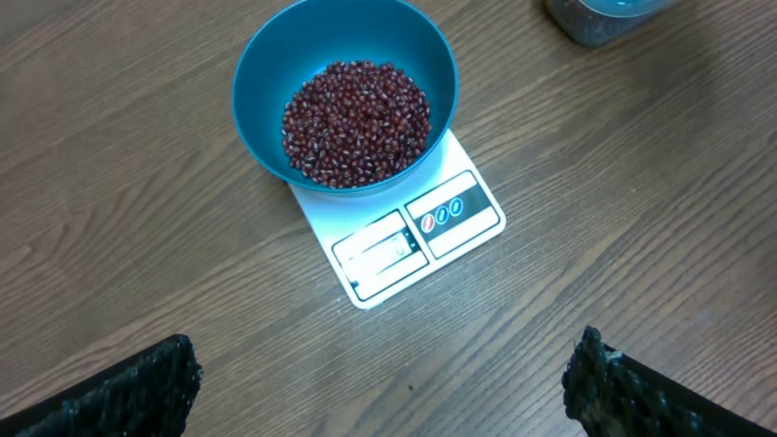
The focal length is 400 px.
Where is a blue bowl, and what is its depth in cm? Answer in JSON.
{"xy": [322, 32], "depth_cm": 33.3}
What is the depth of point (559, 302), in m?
0.338
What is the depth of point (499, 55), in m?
0.403
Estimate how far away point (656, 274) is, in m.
0.340
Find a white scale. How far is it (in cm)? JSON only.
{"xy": [392, 234], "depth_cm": 34.2}
